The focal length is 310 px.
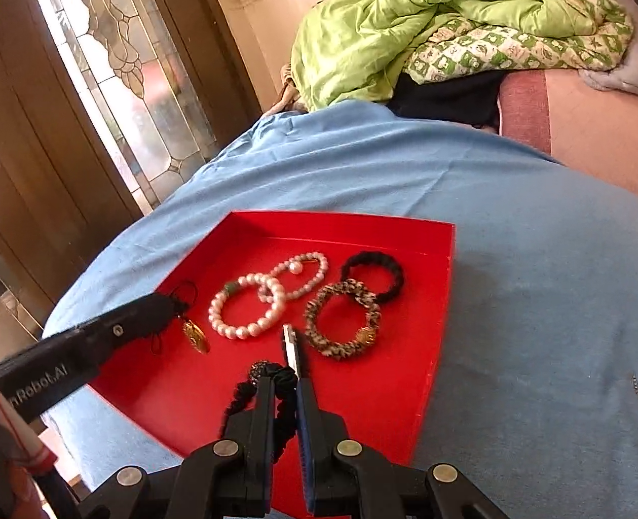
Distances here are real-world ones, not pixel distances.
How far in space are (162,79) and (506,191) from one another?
977 mm

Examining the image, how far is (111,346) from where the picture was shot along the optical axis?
11.0cm

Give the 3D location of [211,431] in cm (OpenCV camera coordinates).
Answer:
(-6.8, 11.1, 17.1)

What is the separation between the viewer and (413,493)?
59mm

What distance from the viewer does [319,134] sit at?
0.61m

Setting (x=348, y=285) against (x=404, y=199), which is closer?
(x=348, y=285)

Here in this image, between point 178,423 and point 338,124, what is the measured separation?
1.968ft

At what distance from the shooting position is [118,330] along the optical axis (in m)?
0.12

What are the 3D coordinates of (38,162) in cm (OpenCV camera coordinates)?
(-71.3, -29.8, 54.4)

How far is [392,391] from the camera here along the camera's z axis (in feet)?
0.58

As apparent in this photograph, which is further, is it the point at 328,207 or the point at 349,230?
the point at 328,207

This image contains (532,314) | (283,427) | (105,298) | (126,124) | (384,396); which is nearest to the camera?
(283,427)

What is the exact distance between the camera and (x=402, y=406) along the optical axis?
6.55 inches

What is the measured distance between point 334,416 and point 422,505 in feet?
0.13

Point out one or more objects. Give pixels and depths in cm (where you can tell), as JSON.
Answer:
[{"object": "leopard-print scrunchie", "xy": [342, 326], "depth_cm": 22.1}, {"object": "small silver clip", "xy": [290, 349], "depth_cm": 20.4}, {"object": "gold pendant", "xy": [196, 337]}, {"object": "black band", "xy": [375, 268]}, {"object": "blue sheet", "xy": [539, 271], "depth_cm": 23.2}, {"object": "black beaded bracelet", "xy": [246, 395]}]

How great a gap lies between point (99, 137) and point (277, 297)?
821 millimetres

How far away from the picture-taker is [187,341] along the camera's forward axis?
0.24 metres

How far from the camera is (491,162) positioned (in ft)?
1.34
